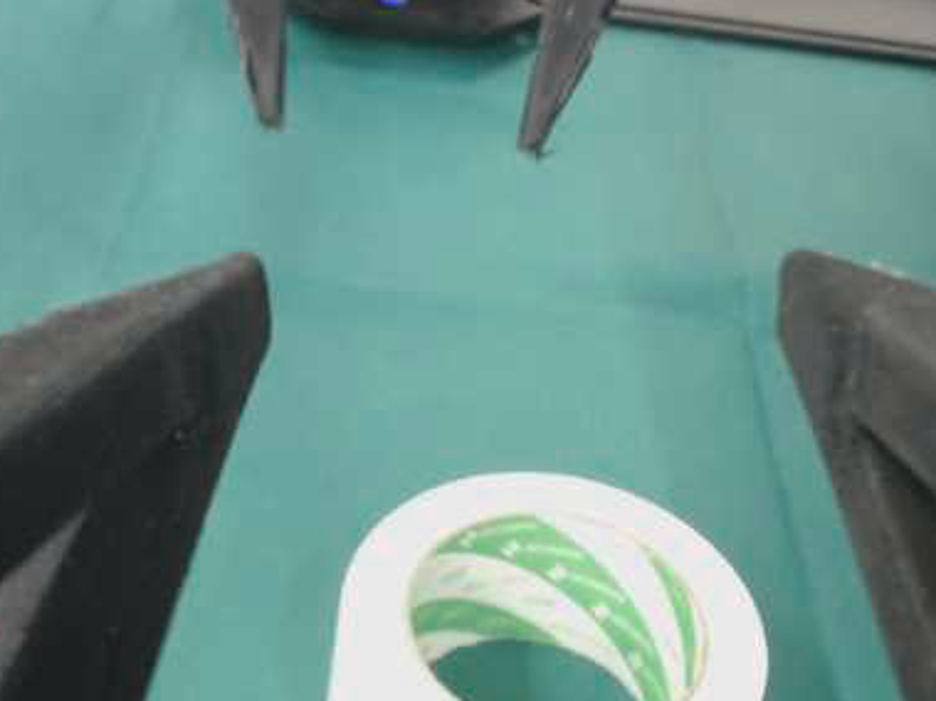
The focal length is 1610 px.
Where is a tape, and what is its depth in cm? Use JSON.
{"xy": [569, 564], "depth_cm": 41.8}
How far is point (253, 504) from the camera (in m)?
0.482
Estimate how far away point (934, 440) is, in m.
0.112
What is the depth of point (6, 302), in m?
0.541
